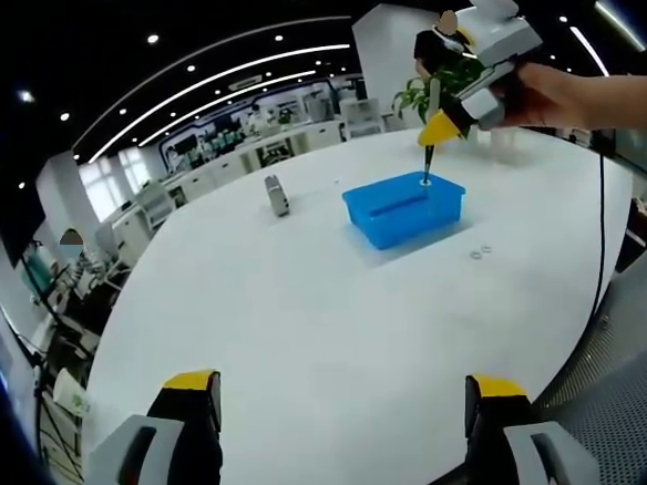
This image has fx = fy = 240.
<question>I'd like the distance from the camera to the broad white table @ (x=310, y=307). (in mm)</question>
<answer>266 millimetres</answer>
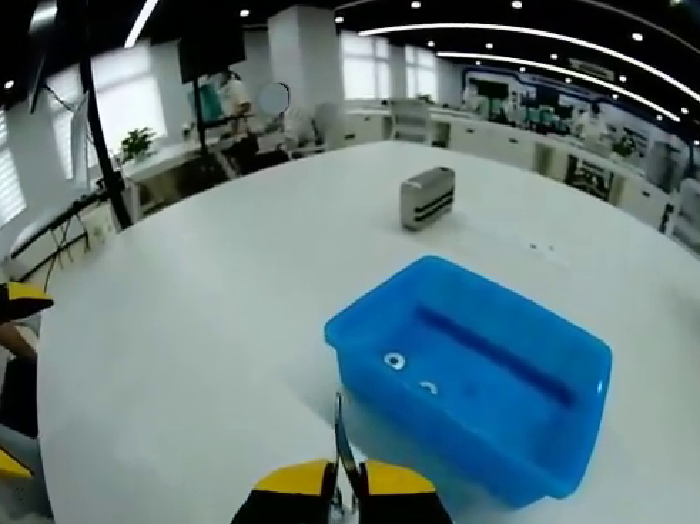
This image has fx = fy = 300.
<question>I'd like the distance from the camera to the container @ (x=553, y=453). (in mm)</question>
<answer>134 millimetres</answer>
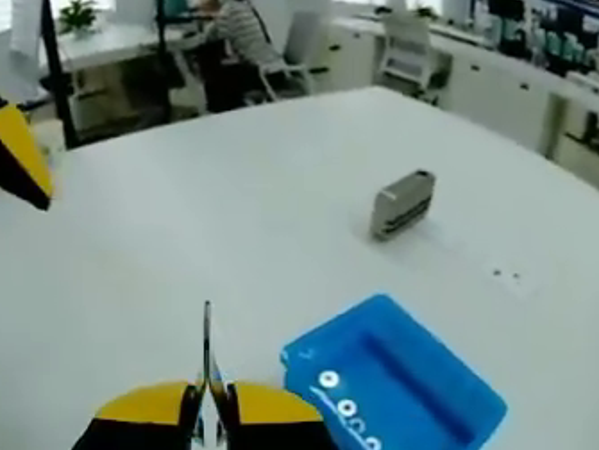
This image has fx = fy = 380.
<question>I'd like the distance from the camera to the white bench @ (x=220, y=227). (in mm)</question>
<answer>495 millimetres</answer>
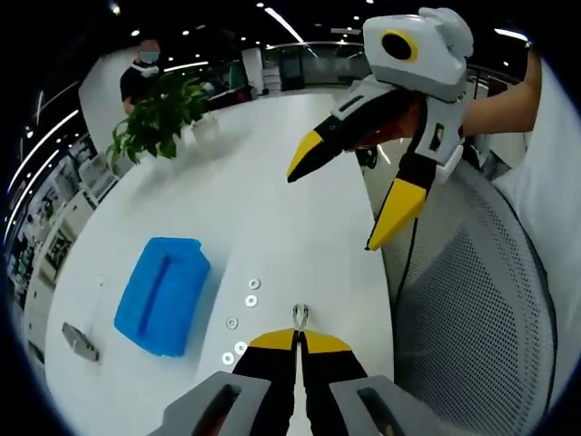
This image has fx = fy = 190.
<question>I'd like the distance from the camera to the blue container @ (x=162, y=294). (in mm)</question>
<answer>242 millimetres</answer>
